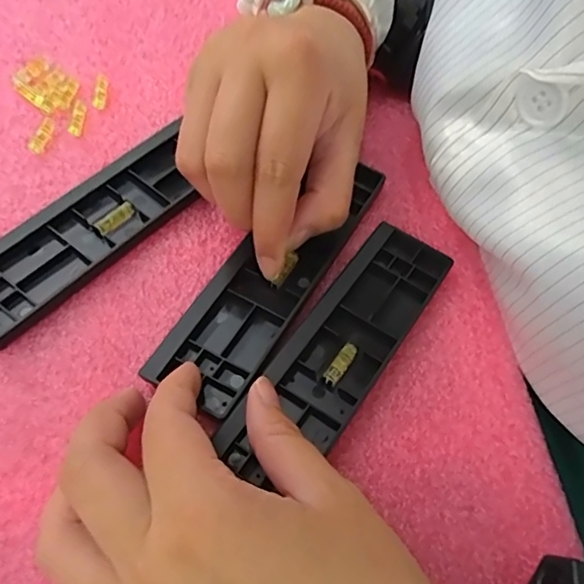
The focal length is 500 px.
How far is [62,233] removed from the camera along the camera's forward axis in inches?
9.88

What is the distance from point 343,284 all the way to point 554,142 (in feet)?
0.337

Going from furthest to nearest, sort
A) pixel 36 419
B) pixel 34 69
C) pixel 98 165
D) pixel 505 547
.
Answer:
1. pixel 34 69
2. pixel 98 165
3. pixel 36 419
4. pixel 505 547

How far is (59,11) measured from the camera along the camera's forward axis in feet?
1.134

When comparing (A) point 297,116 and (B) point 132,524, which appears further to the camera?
(A) point 297,116

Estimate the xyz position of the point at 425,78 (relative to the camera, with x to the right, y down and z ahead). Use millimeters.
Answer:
(69, -105, 273)

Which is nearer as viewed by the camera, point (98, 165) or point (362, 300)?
point (362, 300)

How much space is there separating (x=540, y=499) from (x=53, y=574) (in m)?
0.183

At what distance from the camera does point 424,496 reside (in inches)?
7.61

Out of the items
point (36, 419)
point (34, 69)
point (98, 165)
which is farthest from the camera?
point (34, 69)

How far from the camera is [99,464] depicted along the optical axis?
0.153 m

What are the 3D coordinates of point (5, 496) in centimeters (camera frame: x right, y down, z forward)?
(-10.9, 7.9, 18.6)

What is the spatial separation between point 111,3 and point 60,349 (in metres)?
0.243

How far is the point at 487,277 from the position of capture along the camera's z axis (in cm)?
25.5

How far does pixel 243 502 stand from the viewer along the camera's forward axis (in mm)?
132

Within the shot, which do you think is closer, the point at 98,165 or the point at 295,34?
the point at 295,34

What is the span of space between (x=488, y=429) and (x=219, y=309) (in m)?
0.133

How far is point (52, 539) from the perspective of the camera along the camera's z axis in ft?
0.498

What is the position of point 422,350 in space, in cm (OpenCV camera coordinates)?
(6.2, 2.9, 23.1)

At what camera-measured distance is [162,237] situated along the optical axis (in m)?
0.259

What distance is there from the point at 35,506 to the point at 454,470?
0.167m

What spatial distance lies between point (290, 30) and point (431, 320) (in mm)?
135

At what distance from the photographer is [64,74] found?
311 mm
